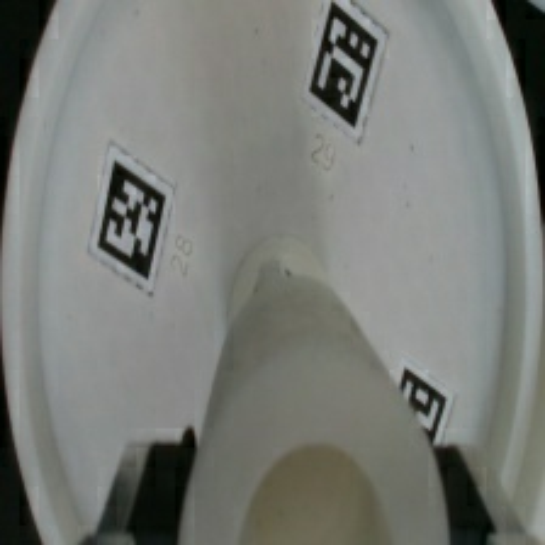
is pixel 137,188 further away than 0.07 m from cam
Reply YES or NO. YES
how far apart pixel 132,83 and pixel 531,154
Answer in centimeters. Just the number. 14.9
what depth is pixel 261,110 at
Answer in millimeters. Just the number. 148
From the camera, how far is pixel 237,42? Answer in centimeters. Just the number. 14.4
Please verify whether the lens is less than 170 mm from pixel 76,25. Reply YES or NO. YES
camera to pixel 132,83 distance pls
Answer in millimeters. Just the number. 143
